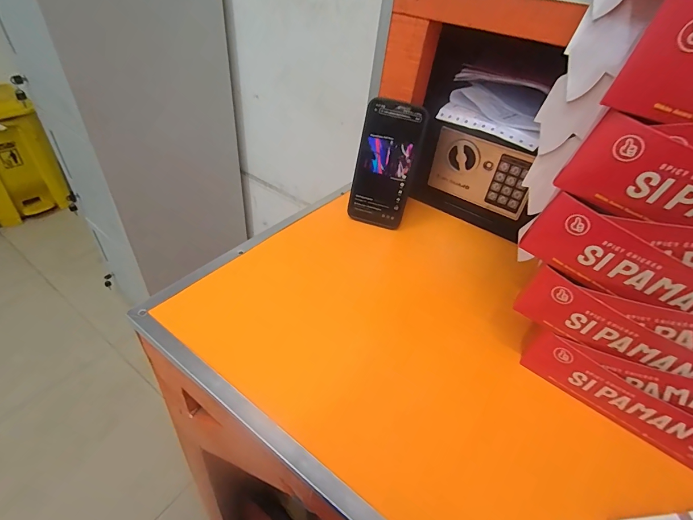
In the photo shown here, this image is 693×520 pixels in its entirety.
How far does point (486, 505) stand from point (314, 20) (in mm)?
994

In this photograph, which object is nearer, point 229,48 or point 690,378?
point 690,378

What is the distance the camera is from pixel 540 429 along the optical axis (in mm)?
398

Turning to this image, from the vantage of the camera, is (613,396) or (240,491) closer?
(613,396)

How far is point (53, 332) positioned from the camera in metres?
1.532

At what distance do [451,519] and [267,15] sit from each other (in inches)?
43.90

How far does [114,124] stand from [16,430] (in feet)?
3.388

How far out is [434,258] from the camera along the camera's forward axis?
1.878ft

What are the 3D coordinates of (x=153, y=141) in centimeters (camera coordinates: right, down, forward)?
(-60.3, -37.0, 109.9)

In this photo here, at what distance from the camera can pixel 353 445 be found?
49.1 centimetres

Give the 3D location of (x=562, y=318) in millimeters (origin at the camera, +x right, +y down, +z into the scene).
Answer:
(191, 51, 309)

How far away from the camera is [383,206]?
520mm

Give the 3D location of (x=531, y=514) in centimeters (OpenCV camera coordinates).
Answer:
(18.6, 25.6, 35.3)

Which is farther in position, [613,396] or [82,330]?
[82,330]

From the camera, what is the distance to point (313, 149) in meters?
1.031

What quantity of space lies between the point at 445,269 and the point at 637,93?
0.371 meters

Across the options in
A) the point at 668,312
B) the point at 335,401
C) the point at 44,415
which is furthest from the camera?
the point at 44,415

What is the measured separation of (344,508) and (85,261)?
79.25 inches

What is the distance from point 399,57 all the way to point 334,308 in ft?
1.208

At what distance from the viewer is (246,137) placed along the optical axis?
3.991 ft

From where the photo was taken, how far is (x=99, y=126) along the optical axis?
100.3cm

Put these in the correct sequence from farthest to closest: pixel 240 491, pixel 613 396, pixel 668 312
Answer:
pixel 240 491, pixel 613 396, pixel 668 312

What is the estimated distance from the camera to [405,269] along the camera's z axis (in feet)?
1.919
